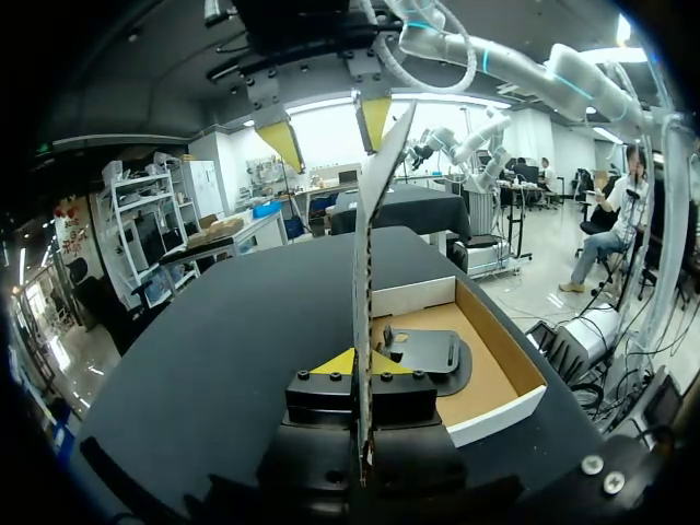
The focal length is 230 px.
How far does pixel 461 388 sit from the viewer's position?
0.599 ft

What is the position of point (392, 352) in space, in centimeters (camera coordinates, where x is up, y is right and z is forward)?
(-8.5, 3.3, 22.7)

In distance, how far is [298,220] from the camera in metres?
4.07

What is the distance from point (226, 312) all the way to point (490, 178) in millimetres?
1900

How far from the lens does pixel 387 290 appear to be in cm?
29.8

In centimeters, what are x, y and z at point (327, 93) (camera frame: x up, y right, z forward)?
(333.9, -61.3, 336.9)

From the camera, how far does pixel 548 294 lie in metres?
1.35

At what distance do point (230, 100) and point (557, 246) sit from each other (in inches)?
233.81

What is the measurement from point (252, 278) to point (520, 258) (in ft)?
7.48

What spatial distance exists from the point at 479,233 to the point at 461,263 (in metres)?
0.41

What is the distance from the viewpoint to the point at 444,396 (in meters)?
0.18

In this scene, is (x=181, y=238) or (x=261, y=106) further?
(x=181, y=238)

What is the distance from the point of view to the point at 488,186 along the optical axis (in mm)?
1592

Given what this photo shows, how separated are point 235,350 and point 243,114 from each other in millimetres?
4888

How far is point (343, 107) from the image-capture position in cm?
393.1

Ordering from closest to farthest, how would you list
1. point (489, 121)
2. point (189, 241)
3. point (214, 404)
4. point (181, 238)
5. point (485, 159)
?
point (214, 404), point (489, 121), point (189, 241), point (485, 159), point (181, 238)

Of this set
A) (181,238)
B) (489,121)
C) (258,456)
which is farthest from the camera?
(181,238)

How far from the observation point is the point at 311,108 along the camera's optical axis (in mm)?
3863

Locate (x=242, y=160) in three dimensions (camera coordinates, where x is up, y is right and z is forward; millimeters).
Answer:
(2416, -2576, 4148)

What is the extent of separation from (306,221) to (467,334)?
4.21 metres

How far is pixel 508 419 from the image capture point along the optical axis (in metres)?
0.13

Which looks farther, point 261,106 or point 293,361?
point 293,361

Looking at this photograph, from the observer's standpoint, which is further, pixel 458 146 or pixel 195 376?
pixel 458 146
